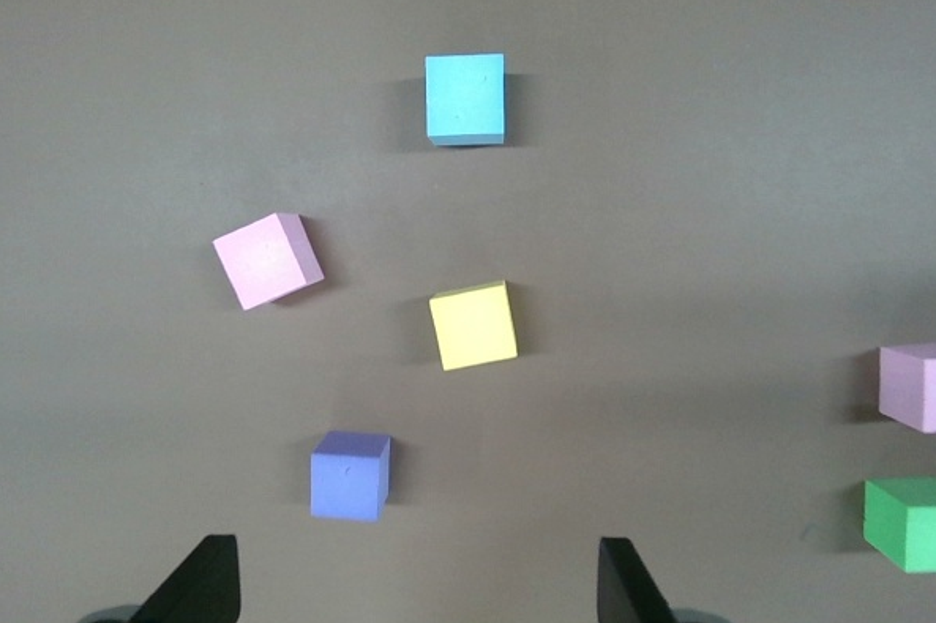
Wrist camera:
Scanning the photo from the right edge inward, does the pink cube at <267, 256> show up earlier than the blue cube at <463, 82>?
no
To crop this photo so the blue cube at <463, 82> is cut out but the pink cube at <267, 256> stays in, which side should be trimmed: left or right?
right
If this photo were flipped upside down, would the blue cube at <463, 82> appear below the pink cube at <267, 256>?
yes
